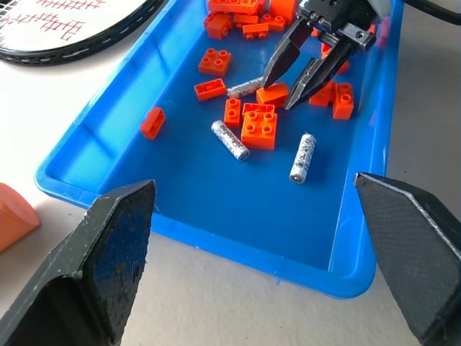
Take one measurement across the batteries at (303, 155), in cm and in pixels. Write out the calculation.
Actual size ≈ 4.6 cm
Opposite edges: (295, 183), (310, 134)
Apparent size = √((310 - 295)² + (183 - 134)²) = 51 px
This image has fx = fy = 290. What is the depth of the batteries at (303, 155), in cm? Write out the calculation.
Depth = focal length · actual size / apparent size = 290 · 4.6 / 51 = 26.2 cm
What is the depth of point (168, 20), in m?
0.291
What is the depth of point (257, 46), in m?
0.332
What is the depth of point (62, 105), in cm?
32.8
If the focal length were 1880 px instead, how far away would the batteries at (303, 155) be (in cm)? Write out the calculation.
Depth = focal length · actual size / apparent size = 1880 · 4.6 / 51 = 169.6 cm
